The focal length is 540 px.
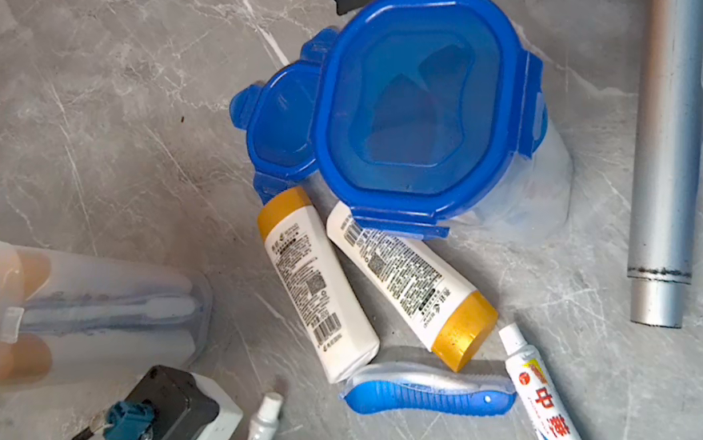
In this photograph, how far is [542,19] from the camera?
319 millimetres

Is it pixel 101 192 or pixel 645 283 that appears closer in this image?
pixel 645 283

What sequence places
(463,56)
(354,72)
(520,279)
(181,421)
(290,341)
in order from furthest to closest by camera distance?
(290,341) → (520,279) → (181,421) → (354,72) → (463,56)

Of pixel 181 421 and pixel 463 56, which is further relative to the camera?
pixel 181 421

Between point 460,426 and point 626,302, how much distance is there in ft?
0.38

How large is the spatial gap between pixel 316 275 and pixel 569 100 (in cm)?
18.5

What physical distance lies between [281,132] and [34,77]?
0.32m

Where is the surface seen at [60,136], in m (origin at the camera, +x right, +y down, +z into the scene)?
(-0.253, -0.073, 0.558)

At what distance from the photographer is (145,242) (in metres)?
0.47

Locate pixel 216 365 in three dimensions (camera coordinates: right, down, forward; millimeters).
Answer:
(-88, 93, 416)

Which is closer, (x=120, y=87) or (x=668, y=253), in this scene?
(x=668, y=253)

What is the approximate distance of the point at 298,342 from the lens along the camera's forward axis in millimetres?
380

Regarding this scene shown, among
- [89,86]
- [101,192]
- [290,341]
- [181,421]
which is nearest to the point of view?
[181,421]

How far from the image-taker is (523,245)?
300 millimetres

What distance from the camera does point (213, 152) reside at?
1.483 ft

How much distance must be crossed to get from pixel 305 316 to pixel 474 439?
0.12m

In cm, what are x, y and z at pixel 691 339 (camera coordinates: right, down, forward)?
(17.3, 5.8, 24.8)

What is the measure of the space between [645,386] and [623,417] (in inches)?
0.75

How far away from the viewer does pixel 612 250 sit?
0.28m

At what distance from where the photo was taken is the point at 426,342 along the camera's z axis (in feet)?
1.01

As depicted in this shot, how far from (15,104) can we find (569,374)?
57.2 cm

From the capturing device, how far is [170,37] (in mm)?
504

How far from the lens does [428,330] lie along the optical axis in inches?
12.05
